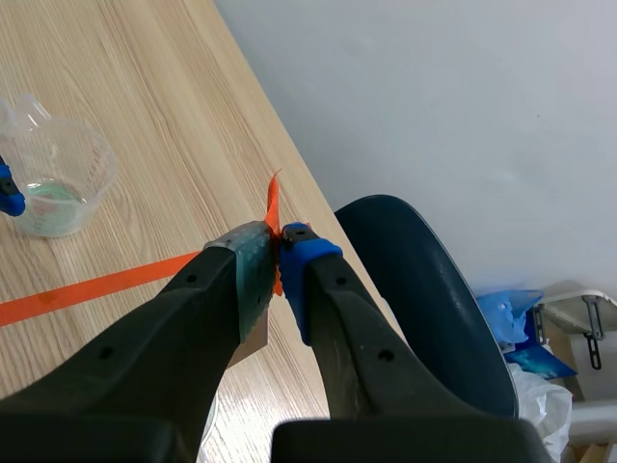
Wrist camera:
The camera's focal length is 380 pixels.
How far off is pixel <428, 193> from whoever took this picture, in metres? 1.303 m.
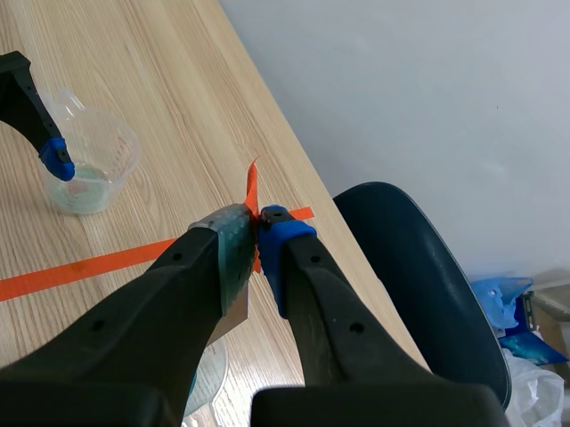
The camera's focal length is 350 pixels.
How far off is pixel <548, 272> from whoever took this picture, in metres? 1.676 m.
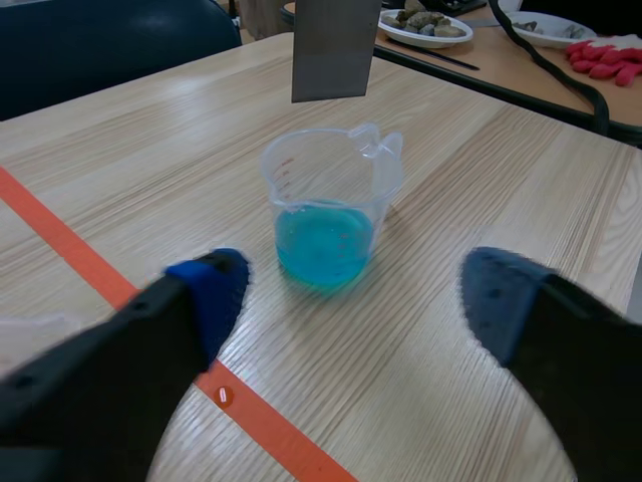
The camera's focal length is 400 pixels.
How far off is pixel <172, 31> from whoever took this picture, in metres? 0.569 m.
